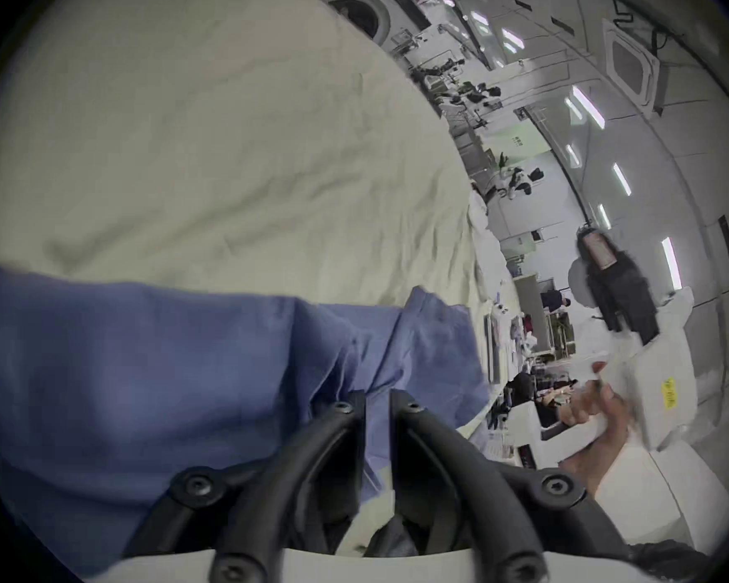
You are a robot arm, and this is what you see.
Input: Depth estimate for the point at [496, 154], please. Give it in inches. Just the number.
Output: 154.6
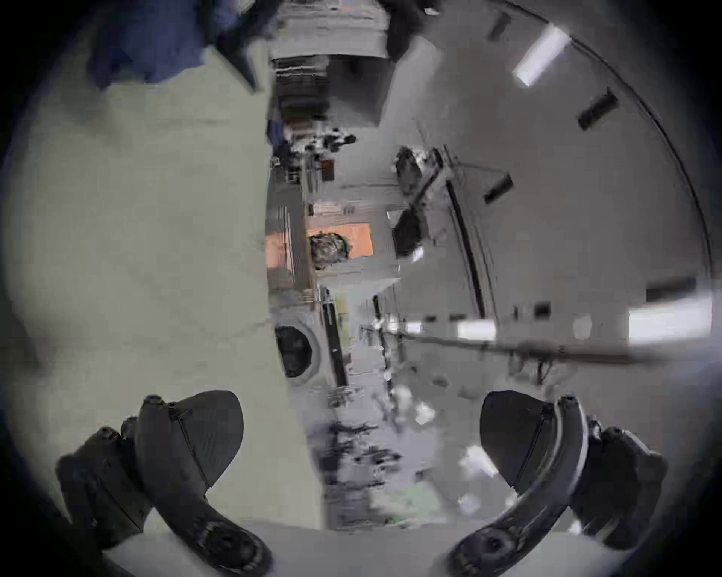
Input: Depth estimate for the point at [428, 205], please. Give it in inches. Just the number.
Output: 242.3
